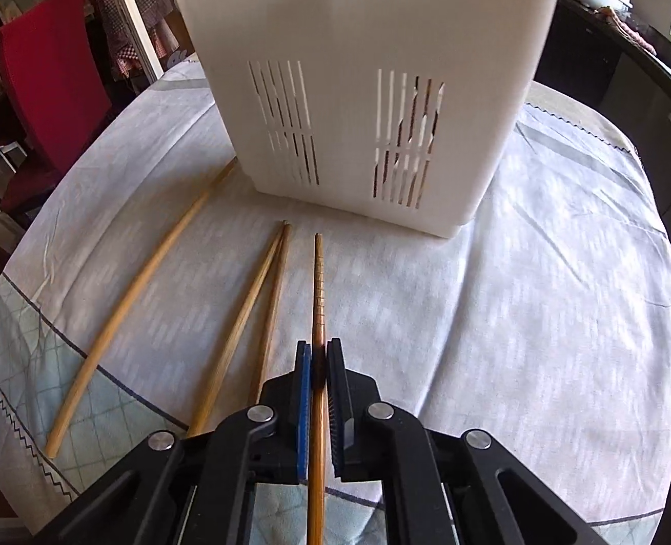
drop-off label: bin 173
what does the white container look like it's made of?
It looks like it's made of plastic.
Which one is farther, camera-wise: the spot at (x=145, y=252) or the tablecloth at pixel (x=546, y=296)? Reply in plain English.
My answer is the spot at (x=145, y=252).
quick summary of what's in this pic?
A black gripper holds a thin wooden stick upright over a cloth-covered table, with more sticks lying beside a white slotted container.
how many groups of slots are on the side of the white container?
Two groups
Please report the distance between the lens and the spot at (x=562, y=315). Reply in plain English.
0.146 m from the camera.
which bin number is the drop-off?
The drop-off is bin 173.
